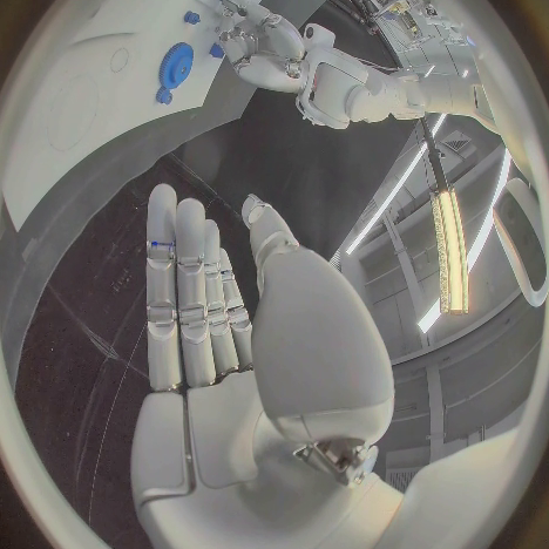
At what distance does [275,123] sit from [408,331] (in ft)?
8.499

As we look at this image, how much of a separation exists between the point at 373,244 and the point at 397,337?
61.45 inches

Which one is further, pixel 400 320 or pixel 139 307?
pixel 400 320

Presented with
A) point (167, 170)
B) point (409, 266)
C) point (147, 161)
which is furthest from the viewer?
point (409, 266)

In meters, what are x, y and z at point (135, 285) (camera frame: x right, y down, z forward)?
(-0.627, 0.040, 0.551)

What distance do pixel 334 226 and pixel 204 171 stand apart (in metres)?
1.067

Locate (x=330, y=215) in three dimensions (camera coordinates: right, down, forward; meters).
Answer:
(0.461, -0.391, 1.235)

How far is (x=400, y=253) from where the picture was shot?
200.4 cm

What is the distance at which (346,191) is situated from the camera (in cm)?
115.5

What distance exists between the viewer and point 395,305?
2116mm

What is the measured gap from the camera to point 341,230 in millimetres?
1326

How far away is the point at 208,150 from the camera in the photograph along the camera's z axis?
79.1cm

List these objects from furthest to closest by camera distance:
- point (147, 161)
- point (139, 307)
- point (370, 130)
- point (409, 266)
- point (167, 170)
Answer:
point (409, 266) → point (370, 130) → point (167, 170) → point (139, 307) → point (147, 161)

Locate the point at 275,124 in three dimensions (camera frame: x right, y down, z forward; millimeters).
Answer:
(9, -749, 828)

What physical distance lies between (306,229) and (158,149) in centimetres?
113.4

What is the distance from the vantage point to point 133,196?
1.858ft

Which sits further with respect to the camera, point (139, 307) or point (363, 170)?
point (363, 170)

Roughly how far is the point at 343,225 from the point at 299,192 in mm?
487

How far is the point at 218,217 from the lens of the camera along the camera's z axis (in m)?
0.868

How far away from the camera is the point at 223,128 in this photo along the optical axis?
29.63 inches

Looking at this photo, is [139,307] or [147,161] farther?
[139,307]

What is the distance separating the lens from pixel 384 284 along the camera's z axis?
92.57 inches

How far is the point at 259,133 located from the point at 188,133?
663 mm
